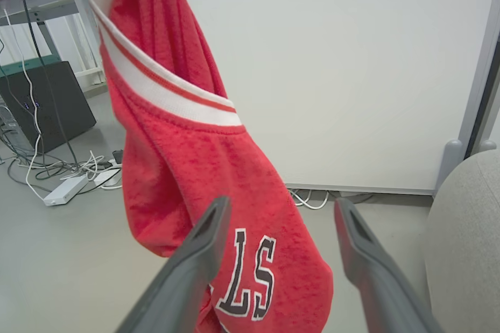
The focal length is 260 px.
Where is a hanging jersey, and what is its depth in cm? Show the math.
Pixel: (200, 162)
Edges: (129, 226), (267, 158)
Size in pixels = √((267 − 129)² + (226 − 158)²) = 154 px
Physical size ≈ 8.3 cm
Distance from the camera = focal length × physical size ÷ size in pixels = 260 × 8.3 ÷ 154 = 14.0 cm
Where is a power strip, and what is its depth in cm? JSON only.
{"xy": [64, 189], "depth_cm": 111.2}
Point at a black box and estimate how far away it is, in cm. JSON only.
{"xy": [44, 102], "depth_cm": 151.1}
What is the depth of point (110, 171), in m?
1.23
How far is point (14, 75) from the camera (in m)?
1.31
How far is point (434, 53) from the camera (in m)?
0.58
